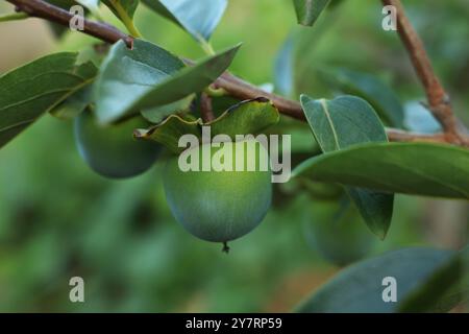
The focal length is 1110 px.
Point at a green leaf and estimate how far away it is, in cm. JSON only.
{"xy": [371, 277], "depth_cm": 49.5}
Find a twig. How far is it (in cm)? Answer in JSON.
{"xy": [414, 137], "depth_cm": 48.8}
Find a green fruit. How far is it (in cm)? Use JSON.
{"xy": [219, 196], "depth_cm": 43.7}
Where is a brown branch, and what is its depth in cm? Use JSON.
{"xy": [256, 92], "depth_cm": 45.6}
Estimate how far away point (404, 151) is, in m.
0.37
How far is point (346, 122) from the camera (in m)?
0.45
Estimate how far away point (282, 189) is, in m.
0.62
